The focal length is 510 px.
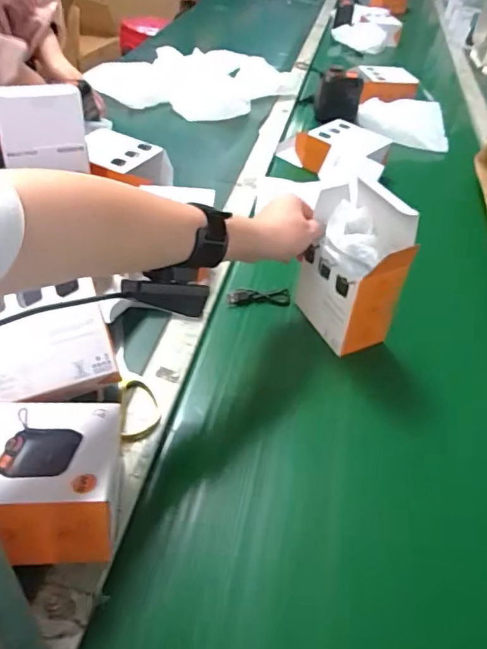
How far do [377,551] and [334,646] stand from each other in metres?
0.100

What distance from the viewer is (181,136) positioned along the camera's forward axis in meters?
0.989

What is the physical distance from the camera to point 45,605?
34.9 cm

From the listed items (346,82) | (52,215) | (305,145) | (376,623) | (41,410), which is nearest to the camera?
(52,215)

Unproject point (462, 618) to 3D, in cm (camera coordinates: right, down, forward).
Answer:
(21.3, 28.5, 49.1)

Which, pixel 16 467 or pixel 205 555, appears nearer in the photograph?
pixel 16 467

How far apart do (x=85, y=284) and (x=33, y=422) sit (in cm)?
12.4

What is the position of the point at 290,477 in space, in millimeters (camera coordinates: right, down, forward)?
(54, 174, 575)

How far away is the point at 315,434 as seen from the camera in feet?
1.898

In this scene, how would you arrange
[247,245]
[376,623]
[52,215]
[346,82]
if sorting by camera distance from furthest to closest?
[346,82]
[376,623]
[247,245]
[52,215]

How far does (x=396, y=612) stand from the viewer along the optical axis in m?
0.508

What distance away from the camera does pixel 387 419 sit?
22.37 inches

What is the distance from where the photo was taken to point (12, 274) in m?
0.294

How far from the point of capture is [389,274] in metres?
0.499

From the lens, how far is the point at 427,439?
22.11 inches

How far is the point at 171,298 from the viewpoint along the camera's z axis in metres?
0.420

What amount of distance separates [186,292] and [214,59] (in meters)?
0.987

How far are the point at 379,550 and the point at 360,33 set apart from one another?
1.511 m

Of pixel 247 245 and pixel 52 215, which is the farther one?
pixel 247 245

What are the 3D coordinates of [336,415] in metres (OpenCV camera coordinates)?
(0.106, 0.103, 0.575)

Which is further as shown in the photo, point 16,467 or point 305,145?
point 305,145

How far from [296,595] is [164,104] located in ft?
2.956

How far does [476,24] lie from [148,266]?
1674mm
